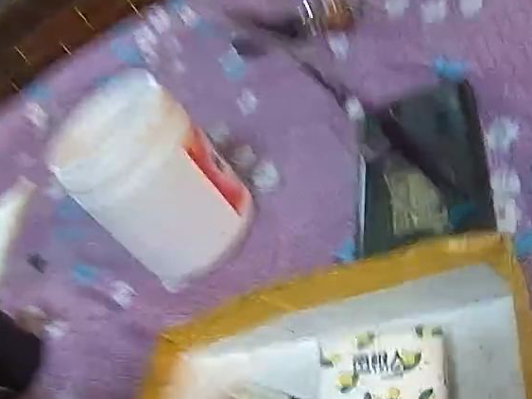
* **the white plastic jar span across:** 0.08 meters
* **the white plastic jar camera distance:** 0.31 meters
